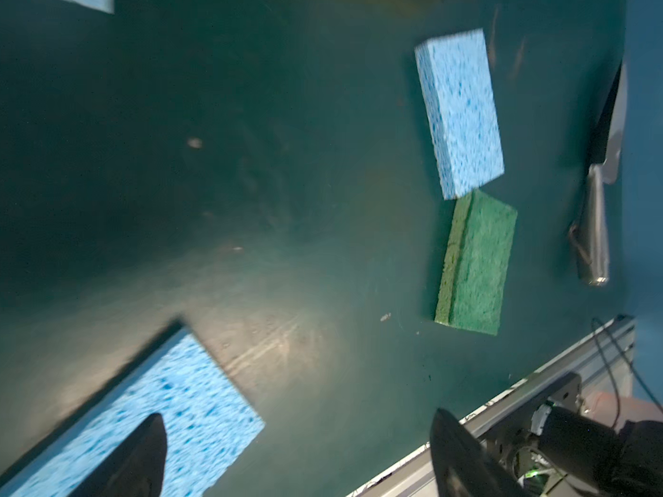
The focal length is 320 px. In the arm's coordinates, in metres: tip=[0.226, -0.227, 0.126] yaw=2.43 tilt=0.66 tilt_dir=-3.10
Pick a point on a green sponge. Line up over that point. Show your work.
Green sponge: at (470, 298)
Spot straight below the gripper: (207, 315)
Offset right in the image ~ 0.225 m
Offset up in the image ~ -0.013 m, after correcting for the viewing angle (in raw pixels, the point is above the landing spot)
Image right, in the arm's axes = (cos(yaw), sin(yaw)) = (cos(2.43), sin(2.43)) = (-0.757, 0.653)
Image up, in the arm's axes = (-sin(yaw), cos(yaw)) = (-0.653, -0.757)
Move = offset right * image right + offset up * image up = 0.225 * (-0.757, 0.653) + (-0.013) * (-0.653, -0.757) = (-0.162, 0.157) m
New position = tip + move = (0.226, -0.227) + (-0.162, 0.157) = (0.064, -0.070) m
Distance to move = sqrt((-0.162)**2 + 0.157**2) = 0.226 m
Already lined up (within 0.02 m)? 0.226 >= 0.02, so no
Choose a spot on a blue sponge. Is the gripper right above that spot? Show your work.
Blue sponge: at (454, 72)
Spot straight below the gripper: (207, 315)
Offset right in the image ~ 0.195 m
Offset up in the image ~ 0.166 m
Image right, in the arm's axes = (cos(yaw), sin(yaw)) = (cos(2.43), sin(2.43)) = (-0.757, 0.653)
Image up, in the arm's axes = (-sin(yaw), cos(yaw)) = (-0.653, -0.757)
Move = offset right * image right + offset up * image up = 0.195 * (-0.757, 0.653) + 0.166 * (-0.653, -0.757) = (-0.256, 0.002) m
New position = tip + move = (0.226, -0.227) + (-0.256, 0.002) = (-0.030, -0.225) m
Distance to move = sqrt((-0.256)**2 + 0.002**2) = 0.256 m
Lined up (within 0.02 m)? 0.256 >= 0.02, so no
